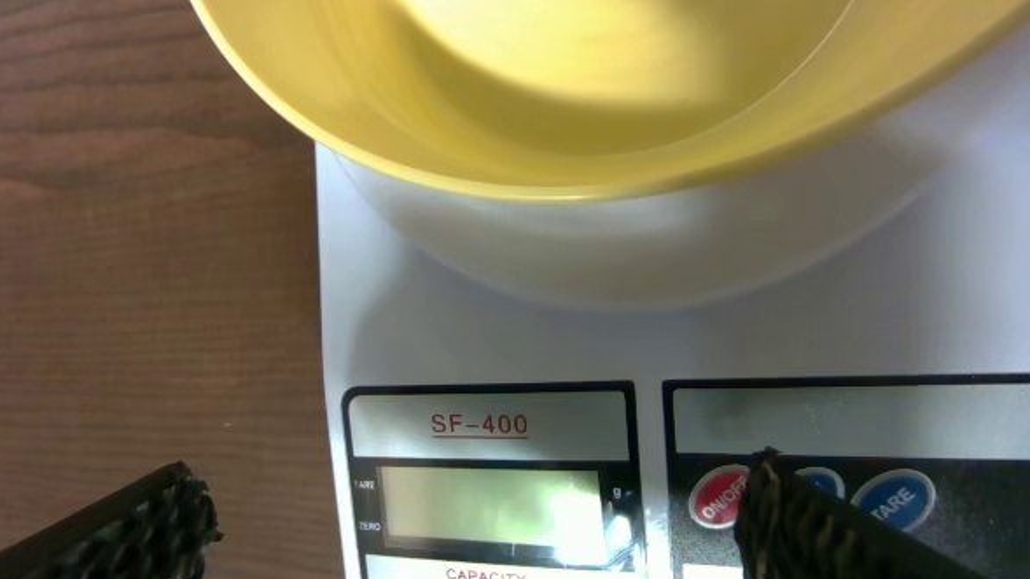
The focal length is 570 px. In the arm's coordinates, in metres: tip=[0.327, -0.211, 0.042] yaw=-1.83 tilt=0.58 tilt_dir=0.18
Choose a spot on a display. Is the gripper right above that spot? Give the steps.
Display: at (534, 508)
Going straight down, the gripper lands at: (508, 463)
Error right in the image ~ 0.006 m
Error up in the image ~ -0.010 m
Image right, in the arm's axes = (cos(yaw), sin(yaw)) = (cos(-1.83), sin(-1.83)) = (-0.256, -0.967)
Image up, in the arm's axes = (-sin(yaw), cos(yaw)) = (0.967, -0.256)
Move = error right * image right + error up * image up = 0.006 * (-0.256, -0.967) + (-0.010) * (0.967, -0.256) = (-0.011, -0.003) m
New position = tip + move = (0.327, -0.211) + (-0.011, -0.003) = (0.316, -0.214) m
Length of the move = sqrt((-0.011)**2 + (-0.003)**2) = 0.011 m
Lined up (within 0.02 m)? 0.011 < 0.02, so yes
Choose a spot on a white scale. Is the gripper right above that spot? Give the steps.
White scale: at (546, 431)
Going straight down, the gripper lands at: (508, 463)
Error right in the image ~ 0.008 m
Error up in the image ~ 0.007 m
Image right, in the arm's axes = (cos(yaw), sin(yaw)) = (cos(-1.83), sin(-1.83)) = (-0.256, -0.967)
Image up, in the arm's axes = (-sin(yaw), cos(yaw)) = (0.967, -0.256)
Move = error right * image right + error up * image up = 0.008 * (-0.256, -0.967) + 0.007 * (0.967, -0.256) = (0.005, -0.010) m
New position = tip + move = (0.327, -0.211) + (0.005, -0.010) = (0.332, -0.221) m
Length of the move = sqrt(0.005**2 + (-0.010)**2) = 0.011 m
Lined up (within 0.02 m)? 0.011 < 0.02, so yes
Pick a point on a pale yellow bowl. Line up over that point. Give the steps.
Pale yellow bowl: at (577, 93)
Going straight down, the gripper lands at: (508, 463)
Error right in the image ~ 0.017 m
Error up in the image ~ 0.074 m
Image right, in the arm's axes = (cos(yaw), sin(yaw)) = (cos(-1.83), sin(-1.83)) = (-0.256, -0.967)
Image up, in the arm's axes = (-sin(yaw), cos(yaw)) = (0.967, -0.256)
Move = error right * image right + error up * image up = 0.017 * (-0.256, -0.967) + 0.074 * (0.967, -0.256) = (0.067, -0.035) m
New position = tip + move = (0.327, -0.211) + (0.067, -0.035) = (0.394, -0.246) m
Length of the move = sqrt(0.067**2 + (-0.035)**2) = 0.076 m
Lined up to begin with (within 0.02 m)? 0.076 >= 0.02, so no
